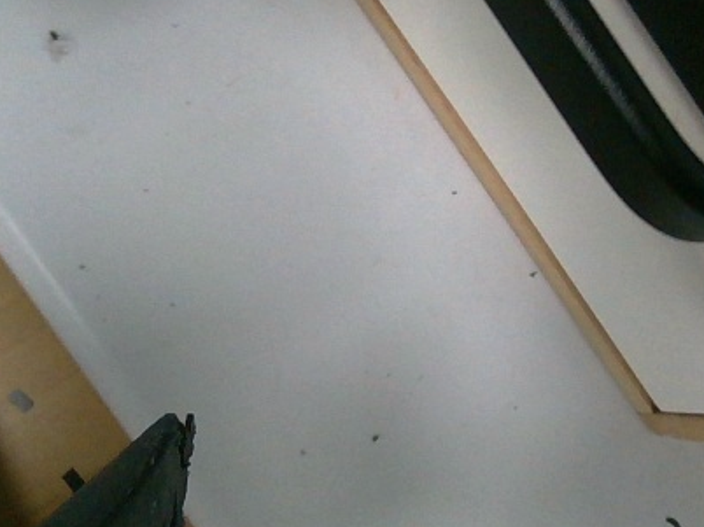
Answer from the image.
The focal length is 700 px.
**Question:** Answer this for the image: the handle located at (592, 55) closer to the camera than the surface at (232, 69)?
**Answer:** Yes

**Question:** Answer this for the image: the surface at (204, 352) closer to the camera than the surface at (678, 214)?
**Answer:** No

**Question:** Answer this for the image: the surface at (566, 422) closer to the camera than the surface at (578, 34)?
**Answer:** No

